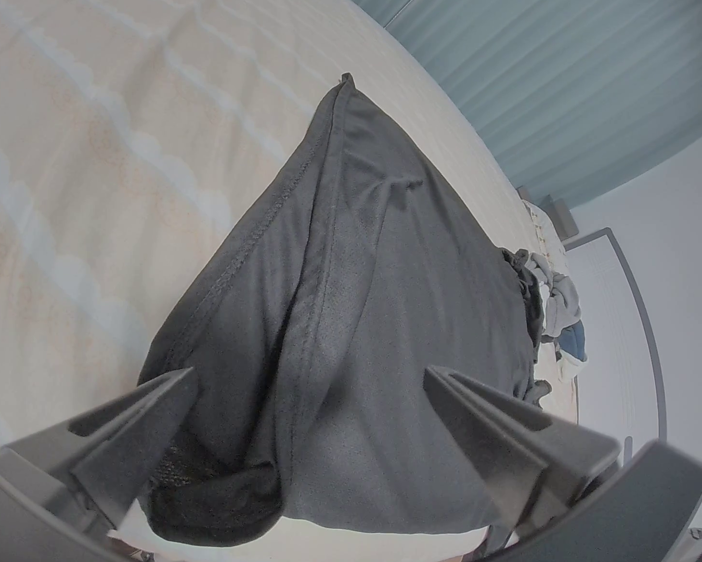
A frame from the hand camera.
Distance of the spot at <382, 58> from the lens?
Approximately 459 mm.
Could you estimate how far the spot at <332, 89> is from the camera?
Approximately 228 mm.
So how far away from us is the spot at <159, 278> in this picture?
Approximately 91 mm.
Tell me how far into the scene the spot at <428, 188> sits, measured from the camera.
Approximately 294 mm.
